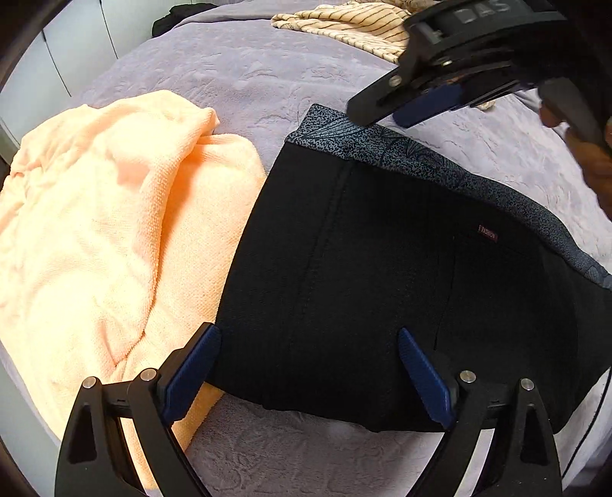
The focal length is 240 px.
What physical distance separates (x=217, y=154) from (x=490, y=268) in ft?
0.74

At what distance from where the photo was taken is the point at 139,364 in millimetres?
111

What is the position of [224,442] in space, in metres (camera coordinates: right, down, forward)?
(-0.052, 0.114, 0.109)

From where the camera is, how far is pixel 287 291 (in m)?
0.13

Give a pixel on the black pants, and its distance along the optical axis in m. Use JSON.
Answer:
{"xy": [382, 267], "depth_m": 0.136}

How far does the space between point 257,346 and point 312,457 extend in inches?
3.16

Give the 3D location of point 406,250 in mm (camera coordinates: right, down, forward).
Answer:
(64, -6, 141)

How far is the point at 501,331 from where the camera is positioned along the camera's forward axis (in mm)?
122

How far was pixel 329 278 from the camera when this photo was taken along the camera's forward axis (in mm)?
132

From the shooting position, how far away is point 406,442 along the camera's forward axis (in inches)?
4.30

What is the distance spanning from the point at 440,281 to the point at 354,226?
6.7 cm

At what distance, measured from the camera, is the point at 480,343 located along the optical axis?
12.1 centimetres

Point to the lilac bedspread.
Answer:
[237, 77]

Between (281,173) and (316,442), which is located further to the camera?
(281,173)

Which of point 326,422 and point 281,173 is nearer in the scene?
point 326,422

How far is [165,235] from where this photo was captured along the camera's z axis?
0.460 feet

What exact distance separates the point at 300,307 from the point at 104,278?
0.469 feet

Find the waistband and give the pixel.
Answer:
[420,161]

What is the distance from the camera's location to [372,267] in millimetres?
136
